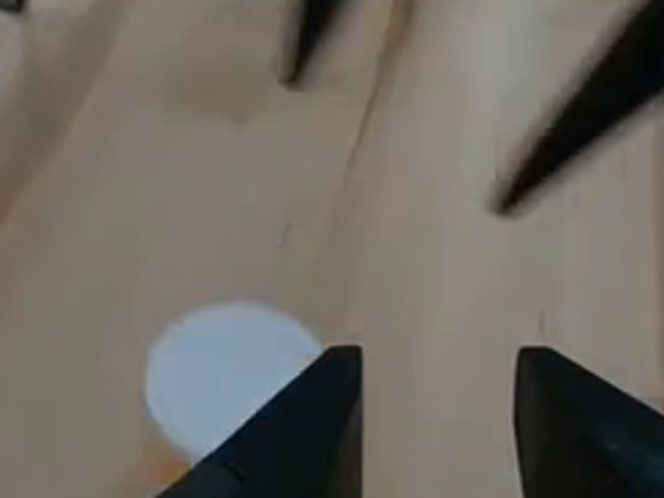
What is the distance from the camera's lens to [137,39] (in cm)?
40.4

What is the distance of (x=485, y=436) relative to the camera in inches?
11.26

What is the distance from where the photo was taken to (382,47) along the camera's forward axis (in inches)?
16.97

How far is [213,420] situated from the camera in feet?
0.658

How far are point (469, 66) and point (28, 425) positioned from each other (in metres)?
0.271

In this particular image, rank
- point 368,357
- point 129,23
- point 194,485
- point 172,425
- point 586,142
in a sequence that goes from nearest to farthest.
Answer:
point 194,485 < point 586,142 < point 172,425 < point 368,357 < point 129,23

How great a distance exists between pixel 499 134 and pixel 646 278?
9.6 centimetres

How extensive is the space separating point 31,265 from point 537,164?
0.632ft

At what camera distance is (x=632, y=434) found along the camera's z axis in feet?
0.259

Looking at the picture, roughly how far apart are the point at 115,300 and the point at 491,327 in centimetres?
13.2

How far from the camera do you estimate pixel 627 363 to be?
31.7 centimetres

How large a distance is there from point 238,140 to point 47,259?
97 millimetres

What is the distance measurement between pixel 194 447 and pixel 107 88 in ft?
0.725

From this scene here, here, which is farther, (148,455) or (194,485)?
(148,455)

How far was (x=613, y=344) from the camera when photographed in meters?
0.322

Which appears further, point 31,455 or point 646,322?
point 646,322

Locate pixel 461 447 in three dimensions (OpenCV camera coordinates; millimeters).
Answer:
(42, 64, 282)

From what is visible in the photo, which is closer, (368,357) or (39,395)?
(39,395)

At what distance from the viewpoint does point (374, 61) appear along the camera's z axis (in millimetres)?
423

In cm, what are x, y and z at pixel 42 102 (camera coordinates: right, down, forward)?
(-11.7, -6.0, 36.3)

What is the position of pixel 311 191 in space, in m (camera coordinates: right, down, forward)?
(-0.008, -0.023, 0.352)

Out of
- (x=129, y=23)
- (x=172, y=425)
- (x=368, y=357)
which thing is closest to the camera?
(x=172, y=425)

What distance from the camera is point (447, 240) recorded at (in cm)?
34.6
